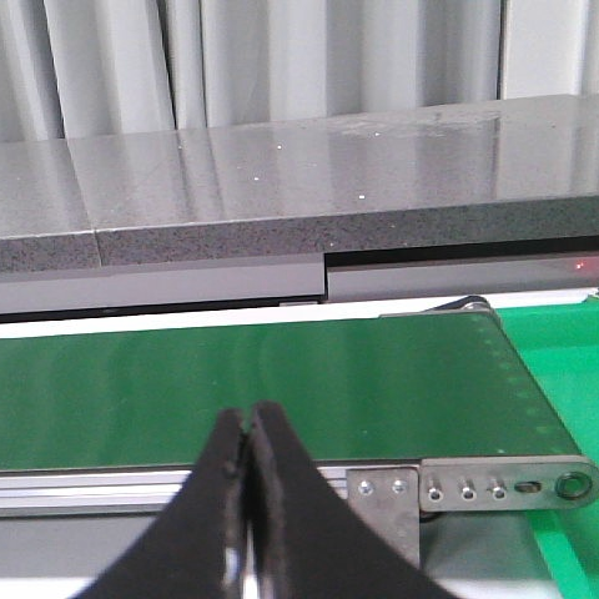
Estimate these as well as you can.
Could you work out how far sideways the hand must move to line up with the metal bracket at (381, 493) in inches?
That's 2.5 inches to the right.
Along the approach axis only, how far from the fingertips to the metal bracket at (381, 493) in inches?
Looks like 5.7 inches.
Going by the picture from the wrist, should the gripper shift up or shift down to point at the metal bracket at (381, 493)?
Should be down.
